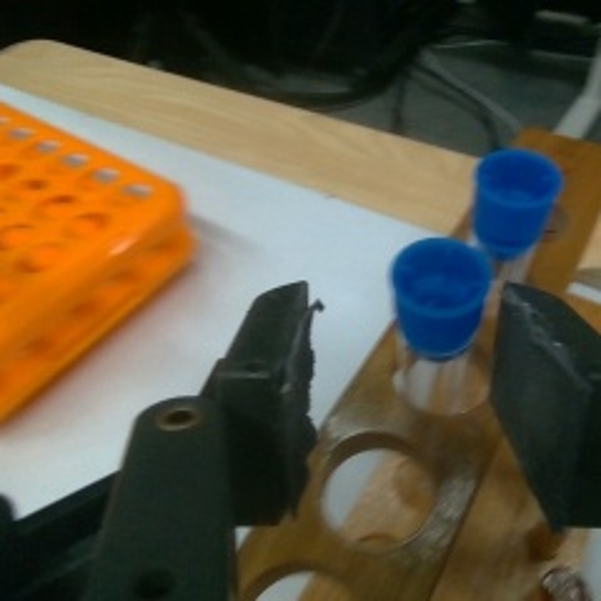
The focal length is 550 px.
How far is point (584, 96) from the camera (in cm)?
145.2
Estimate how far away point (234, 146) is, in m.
0.375
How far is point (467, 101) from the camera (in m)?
1.550
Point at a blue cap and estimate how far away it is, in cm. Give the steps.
Position in the image: (441, 269)
Edges: (440, 239), (440, 359)
Span in the image = 359 − 239 = 120 px
Real span ≈ 2.0 cm
Depth = focal length × real span ÷ span in the image = 550 × 2.0 ÷ 120 = 9.2 cm
